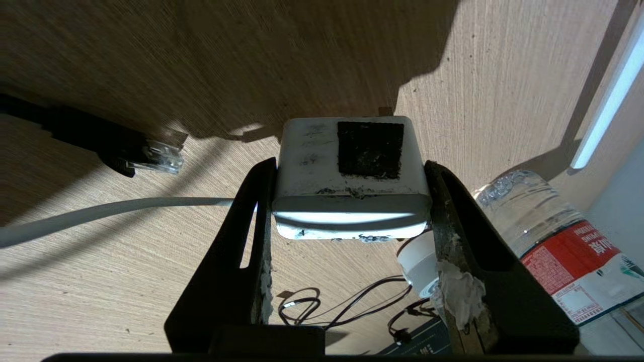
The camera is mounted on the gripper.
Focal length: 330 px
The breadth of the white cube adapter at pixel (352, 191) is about 5.4 cm.
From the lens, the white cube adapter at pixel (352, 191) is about 11.5 cm away.
